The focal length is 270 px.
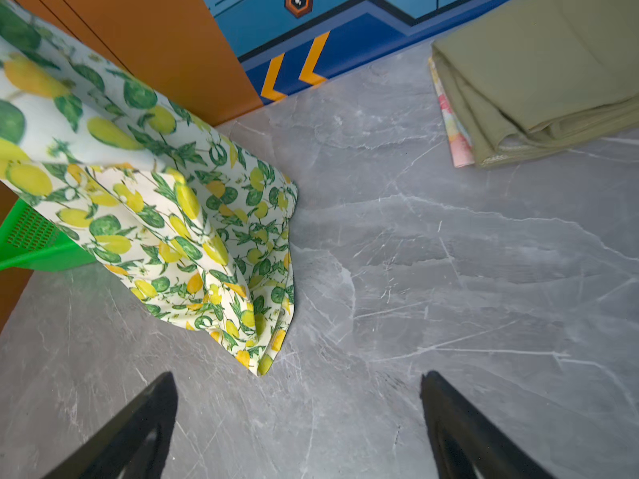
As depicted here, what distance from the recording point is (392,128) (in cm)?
36.1

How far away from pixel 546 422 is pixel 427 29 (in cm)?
48.9

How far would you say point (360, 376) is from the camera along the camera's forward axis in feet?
0.811

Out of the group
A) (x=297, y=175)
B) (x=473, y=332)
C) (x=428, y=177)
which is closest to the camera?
(x=473, y=332)

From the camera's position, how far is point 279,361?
0.911ft

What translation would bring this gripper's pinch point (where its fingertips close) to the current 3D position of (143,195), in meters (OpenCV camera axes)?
(-0.107, -0.075, 0.072)

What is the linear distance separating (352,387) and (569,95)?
0.300 meters

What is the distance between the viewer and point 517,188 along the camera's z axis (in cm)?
27.2

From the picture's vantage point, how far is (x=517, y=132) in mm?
244

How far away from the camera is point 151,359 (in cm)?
33.7

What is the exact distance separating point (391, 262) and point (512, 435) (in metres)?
0.145

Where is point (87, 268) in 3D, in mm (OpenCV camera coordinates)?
(-449, 52, 486)

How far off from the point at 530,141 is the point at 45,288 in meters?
0.813

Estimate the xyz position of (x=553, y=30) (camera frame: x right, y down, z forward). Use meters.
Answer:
(0.232, -0.195, 0.282)

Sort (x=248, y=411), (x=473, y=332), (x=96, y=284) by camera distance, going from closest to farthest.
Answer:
(x=473, y=332) < (x=248, y=411) < (x=96, y=284)

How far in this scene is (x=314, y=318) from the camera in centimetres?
28.5

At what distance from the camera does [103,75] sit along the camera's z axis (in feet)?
0.513

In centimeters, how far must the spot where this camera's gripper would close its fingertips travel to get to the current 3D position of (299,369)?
18.8

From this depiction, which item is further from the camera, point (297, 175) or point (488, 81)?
point (297, 175)

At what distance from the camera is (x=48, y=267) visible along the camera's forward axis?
479 millimetres

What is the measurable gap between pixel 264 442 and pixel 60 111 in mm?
278

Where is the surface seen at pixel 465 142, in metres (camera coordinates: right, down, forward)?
(0.158, -0.100, 0.305)

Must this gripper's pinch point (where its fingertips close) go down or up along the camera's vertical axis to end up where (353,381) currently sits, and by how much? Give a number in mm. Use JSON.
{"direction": "down", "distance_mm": 71}

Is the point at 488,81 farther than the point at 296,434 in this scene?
Yes

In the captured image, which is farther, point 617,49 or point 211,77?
point 211,77

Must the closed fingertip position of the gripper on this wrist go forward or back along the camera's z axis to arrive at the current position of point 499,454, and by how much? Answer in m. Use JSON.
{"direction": "back", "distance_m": 0.031}

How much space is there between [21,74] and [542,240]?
0.359 meters
